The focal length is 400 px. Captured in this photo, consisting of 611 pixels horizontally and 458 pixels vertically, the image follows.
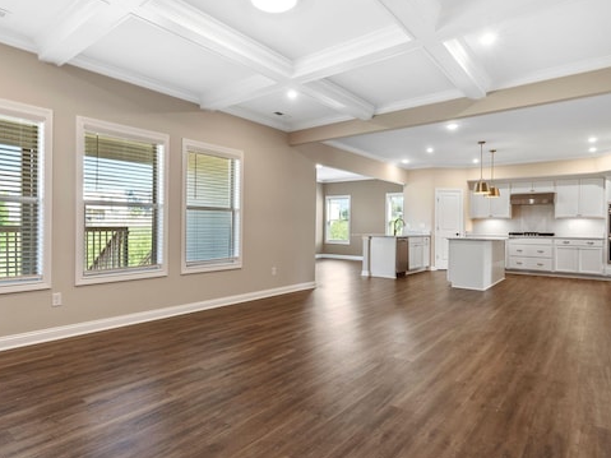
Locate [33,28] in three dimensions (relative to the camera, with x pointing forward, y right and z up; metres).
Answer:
(3.26, -2.29, 1.69)

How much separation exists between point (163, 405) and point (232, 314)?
2.46 metres

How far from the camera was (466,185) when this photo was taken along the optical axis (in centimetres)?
1020

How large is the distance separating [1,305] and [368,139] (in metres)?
5.79

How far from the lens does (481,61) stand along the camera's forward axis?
3.87m

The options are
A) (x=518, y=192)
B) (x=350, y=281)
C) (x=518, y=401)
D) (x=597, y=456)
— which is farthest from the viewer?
(x=518, y=192)

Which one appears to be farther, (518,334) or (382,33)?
(518,334)

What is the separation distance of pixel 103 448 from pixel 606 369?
3.63 metres

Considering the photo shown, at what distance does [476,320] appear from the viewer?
4789 millimetres

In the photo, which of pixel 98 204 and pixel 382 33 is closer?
pixel 382 33

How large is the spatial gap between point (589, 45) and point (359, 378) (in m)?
3.46

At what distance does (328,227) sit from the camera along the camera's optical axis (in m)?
13.6

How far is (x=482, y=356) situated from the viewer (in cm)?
351

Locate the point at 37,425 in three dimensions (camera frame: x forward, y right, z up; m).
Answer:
(2.16, -1.48, -1.09)

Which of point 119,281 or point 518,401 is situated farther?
point 119,281

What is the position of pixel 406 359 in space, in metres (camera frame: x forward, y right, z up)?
(3.37, 0.84, -1.09)

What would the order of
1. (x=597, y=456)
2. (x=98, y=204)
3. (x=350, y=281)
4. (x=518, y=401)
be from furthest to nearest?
(x=350, y=281) > (x=98, y=204) > (x=518, y=401) > (x=597, y=456)

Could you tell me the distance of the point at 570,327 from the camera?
4584mm

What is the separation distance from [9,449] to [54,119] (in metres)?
2.93

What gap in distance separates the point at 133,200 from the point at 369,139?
4.32 metres

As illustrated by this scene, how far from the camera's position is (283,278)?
256 inches

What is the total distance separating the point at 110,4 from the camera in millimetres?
2718

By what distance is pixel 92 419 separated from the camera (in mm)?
2244
